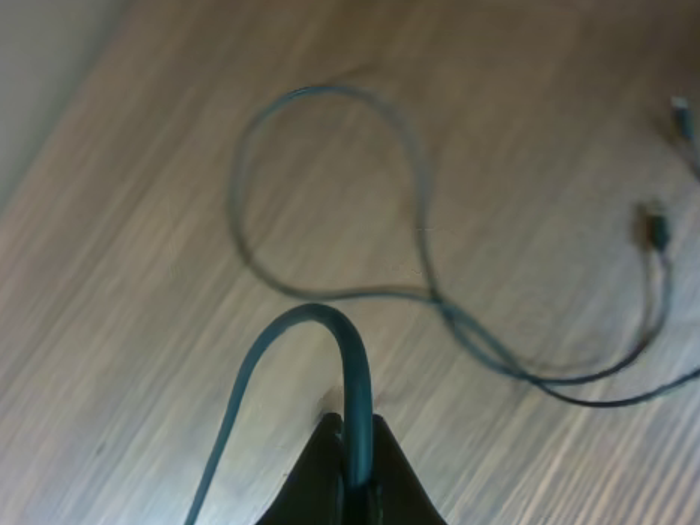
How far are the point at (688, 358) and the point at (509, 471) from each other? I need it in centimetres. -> Roughly 13.5 cm in a straight line.
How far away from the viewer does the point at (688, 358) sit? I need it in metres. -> Approximately 0.303 m.
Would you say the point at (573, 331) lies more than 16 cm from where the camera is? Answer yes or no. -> yes
